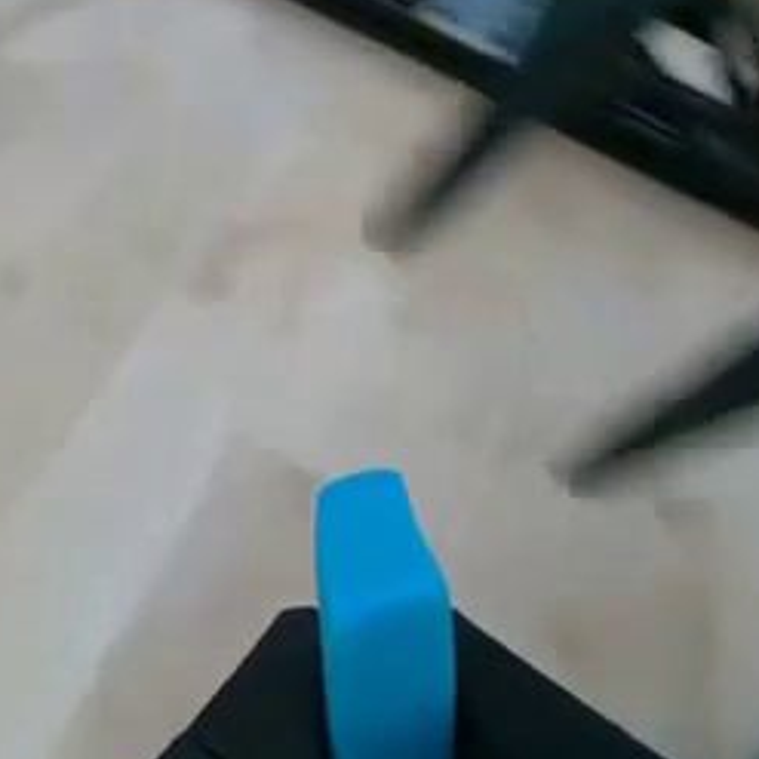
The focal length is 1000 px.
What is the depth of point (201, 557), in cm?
31.6
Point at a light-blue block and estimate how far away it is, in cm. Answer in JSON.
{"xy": [376, 646], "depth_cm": 8.0}
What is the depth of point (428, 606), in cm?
8.1
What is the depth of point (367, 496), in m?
0.098
